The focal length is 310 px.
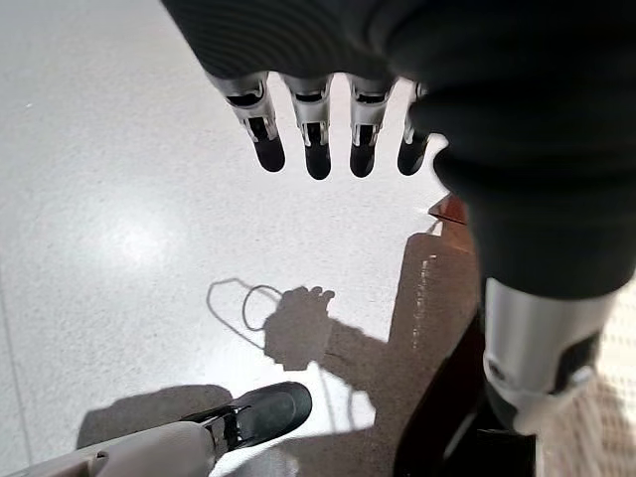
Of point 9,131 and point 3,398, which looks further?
point 9,131

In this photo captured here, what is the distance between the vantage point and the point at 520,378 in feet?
0.263

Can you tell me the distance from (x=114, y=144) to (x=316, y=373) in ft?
1.723

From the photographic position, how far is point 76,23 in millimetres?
636

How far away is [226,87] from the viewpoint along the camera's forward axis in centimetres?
10.3

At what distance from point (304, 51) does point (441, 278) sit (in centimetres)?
53.3

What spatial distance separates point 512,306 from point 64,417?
21.14 inches

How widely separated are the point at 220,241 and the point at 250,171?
0.150 m

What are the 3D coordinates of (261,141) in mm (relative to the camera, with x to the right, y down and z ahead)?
(-31, -57, 153)

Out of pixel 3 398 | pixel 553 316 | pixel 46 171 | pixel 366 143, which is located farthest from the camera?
pixel 46 171

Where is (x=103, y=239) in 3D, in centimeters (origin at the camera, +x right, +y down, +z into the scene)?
(-34.6, -2.6, 49.1)

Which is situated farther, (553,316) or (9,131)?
(9,131)

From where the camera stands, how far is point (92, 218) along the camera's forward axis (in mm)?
500

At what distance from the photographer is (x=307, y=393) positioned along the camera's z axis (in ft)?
1.503

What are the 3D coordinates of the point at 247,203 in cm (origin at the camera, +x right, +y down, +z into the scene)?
(-13.6, -9.5, 55.1)

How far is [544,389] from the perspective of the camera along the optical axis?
0.079m

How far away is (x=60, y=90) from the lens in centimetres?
57.3

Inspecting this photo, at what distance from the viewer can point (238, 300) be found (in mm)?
492

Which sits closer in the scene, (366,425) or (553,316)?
(553,316)

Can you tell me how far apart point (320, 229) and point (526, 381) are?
0.486 meters

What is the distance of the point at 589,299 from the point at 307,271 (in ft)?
1.541

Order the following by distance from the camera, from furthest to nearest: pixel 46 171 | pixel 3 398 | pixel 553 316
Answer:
pixel 46 171 > pixel 3 398 > pixel 553 316

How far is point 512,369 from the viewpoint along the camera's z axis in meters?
0.080
